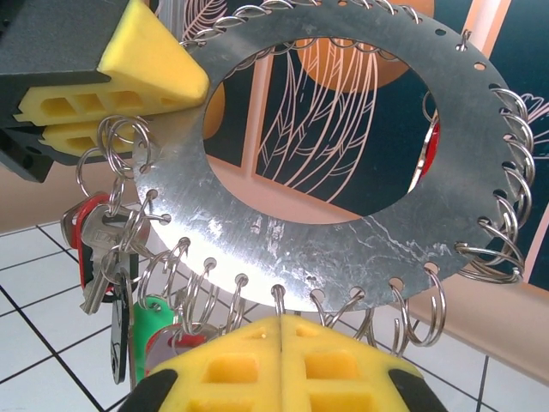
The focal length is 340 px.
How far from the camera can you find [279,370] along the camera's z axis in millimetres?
64

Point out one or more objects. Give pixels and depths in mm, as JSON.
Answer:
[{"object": "green tag", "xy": [156, 312], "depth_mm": 126}]

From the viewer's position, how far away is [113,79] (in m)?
0.110

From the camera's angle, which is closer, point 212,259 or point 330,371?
point 330,371

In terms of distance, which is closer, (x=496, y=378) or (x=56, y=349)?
(x=56, y=349)

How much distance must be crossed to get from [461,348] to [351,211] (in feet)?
0.875

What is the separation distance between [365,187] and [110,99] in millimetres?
509

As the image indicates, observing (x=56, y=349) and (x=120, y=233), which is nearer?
(x=120, y=233)

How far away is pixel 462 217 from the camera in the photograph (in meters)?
0.098

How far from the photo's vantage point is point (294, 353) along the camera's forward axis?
2.73 inches

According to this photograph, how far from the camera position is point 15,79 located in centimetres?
10.2

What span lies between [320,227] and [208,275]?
36mm

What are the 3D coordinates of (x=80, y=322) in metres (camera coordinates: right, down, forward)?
(-0.242, 0.141, 0.419)

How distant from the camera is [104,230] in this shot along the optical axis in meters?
0.129

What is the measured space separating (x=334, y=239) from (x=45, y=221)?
67.8 centimetres

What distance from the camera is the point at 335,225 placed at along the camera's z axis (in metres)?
0.102

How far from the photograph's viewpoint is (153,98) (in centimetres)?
12.1

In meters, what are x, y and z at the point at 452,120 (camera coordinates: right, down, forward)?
(0.060, -0.030, 0.114)
